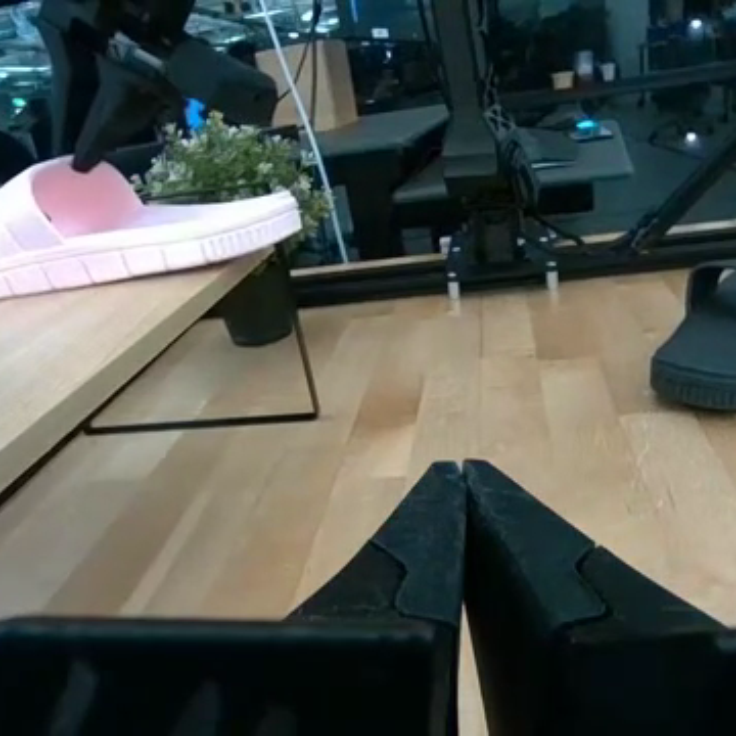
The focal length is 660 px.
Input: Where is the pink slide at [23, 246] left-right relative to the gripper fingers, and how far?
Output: It comes to 226 millimeters to the left.
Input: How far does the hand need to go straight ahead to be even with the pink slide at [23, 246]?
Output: It's 280 millimeters.
